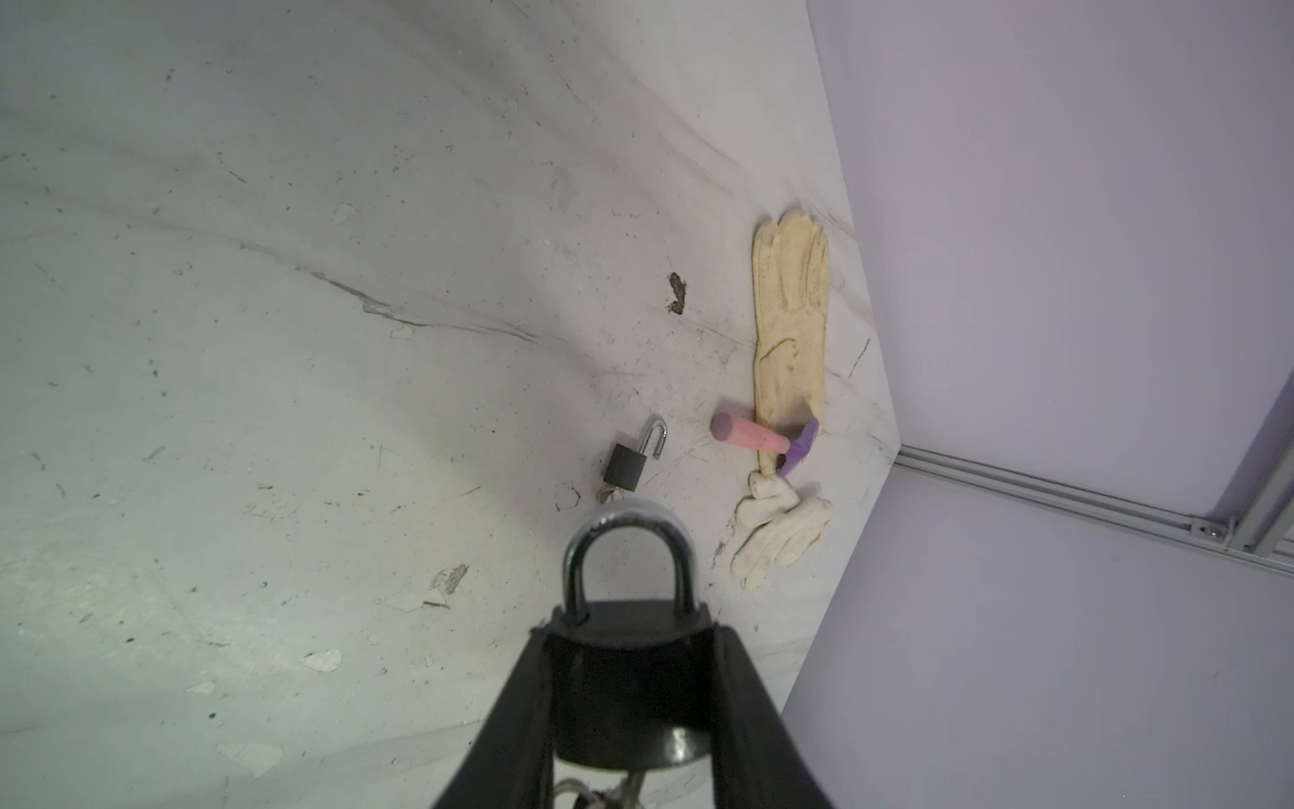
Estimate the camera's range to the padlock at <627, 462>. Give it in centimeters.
34.3
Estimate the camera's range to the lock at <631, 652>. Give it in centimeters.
8.2
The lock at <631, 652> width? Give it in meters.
0.031
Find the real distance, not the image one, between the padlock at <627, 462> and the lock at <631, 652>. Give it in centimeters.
26.1
